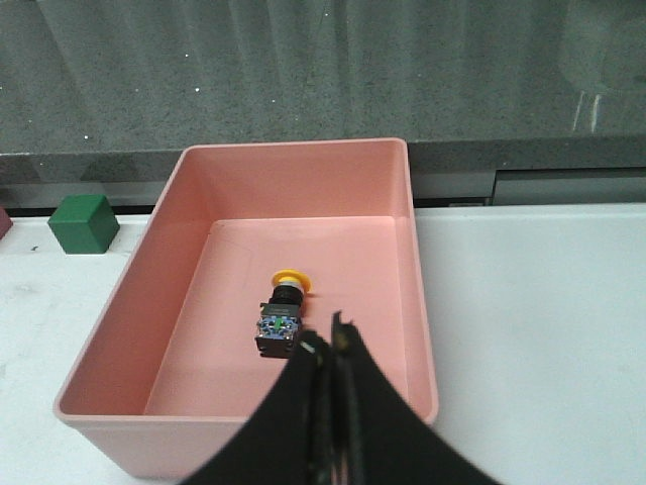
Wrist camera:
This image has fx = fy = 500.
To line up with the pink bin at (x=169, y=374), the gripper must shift left.
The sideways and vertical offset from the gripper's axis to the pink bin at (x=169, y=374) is 14.0 cm to the left and 20.6 cm down.
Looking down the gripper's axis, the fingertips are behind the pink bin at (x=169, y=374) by 27.5 cm.
